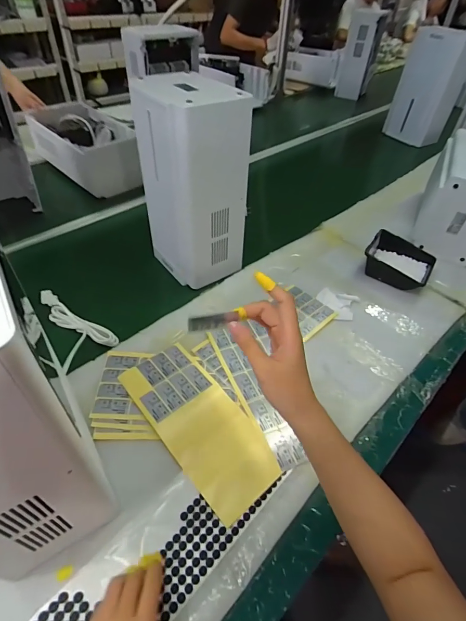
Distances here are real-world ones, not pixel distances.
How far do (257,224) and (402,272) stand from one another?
176.8cm

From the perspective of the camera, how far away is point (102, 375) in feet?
1.849

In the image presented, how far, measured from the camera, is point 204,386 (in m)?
0.554

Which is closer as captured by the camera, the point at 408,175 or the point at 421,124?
the point at 408,175

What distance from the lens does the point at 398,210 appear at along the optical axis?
0.949 meters

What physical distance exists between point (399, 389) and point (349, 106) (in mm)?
1957

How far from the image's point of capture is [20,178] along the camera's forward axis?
0.930 meters

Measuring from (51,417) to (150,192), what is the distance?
0.540 metres

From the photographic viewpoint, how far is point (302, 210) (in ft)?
6.927

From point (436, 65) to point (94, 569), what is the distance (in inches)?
66.33

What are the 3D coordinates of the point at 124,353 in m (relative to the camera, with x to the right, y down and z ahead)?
(-0.186, 0.074, 0.592)

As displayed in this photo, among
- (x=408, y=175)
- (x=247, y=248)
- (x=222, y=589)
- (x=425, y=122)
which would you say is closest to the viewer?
(x=222, y=589)

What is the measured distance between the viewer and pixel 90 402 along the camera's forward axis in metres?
0.530

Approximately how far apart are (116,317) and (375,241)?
0.588 metres

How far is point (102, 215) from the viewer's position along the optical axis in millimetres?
920

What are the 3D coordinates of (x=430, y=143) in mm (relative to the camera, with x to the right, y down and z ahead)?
(799, -677, 1397)

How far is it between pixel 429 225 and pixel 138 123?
0.697 m

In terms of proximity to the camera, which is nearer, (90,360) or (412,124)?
(90,360)

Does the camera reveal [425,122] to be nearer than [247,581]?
No

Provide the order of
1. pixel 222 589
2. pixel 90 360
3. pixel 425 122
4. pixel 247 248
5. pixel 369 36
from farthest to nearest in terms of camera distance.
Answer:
pixel 247 248 → pixel 369 36 → pixel 425 122 → pixel 90 360 → pixel 222 589

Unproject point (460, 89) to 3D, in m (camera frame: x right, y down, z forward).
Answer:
(0.862, -0.838, 1.310)

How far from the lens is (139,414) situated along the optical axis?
0.522 m

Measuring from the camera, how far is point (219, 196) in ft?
2.062
